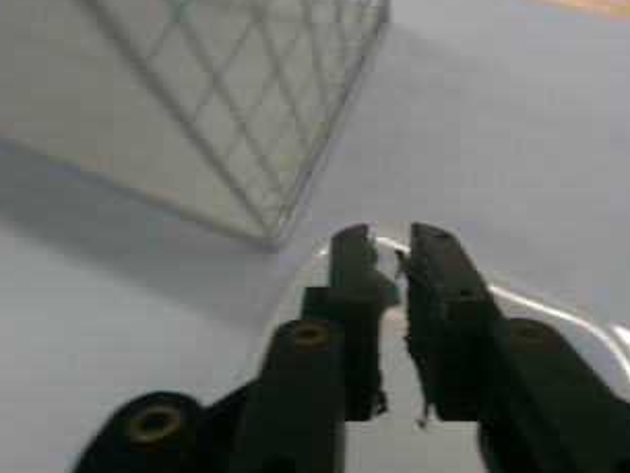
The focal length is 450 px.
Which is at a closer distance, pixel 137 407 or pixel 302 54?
pixel 137 407

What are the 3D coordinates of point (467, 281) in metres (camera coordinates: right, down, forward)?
(0.028, 0.008, 0.081)

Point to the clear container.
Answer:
[575, 325]

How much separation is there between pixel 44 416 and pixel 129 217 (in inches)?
4.25

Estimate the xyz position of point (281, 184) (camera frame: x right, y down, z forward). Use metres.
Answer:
(-0.017, -0.027, 0.237)

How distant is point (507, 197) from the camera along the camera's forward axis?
9.01 inches

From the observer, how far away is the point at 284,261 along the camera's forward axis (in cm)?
23.7

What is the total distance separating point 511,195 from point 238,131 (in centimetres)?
15.0

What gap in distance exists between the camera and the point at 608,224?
0.216 m

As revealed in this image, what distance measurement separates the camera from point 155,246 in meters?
0.252

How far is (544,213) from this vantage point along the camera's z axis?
0.223m

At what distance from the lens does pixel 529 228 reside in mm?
222

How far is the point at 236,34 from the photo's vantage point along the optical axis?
0.272 metres

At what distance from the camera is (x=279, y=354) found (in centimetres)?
6.8

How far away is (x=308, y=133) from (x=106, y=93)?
0.125 meters

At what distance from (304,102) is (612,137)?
0.169 m

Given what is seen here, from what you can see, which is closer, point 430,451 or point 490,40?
point 430,451

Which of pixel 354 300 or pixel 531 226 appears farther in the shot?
pixel 531 226
